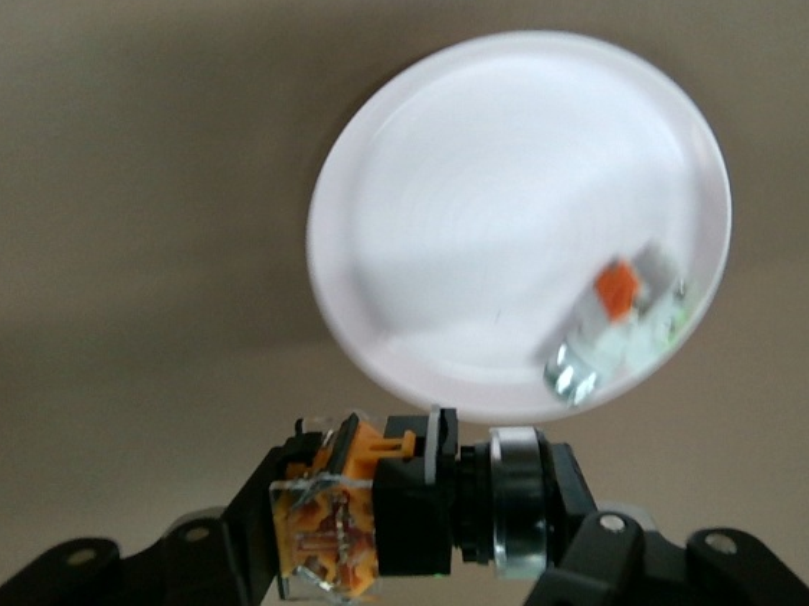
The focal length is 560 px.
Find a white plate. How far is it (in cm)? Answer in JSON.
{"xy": [521, 159], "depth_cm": 24.3}
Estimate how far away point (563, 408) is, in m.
0.29
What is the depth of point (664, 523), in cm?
35.8
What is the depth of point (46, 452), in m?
0.32
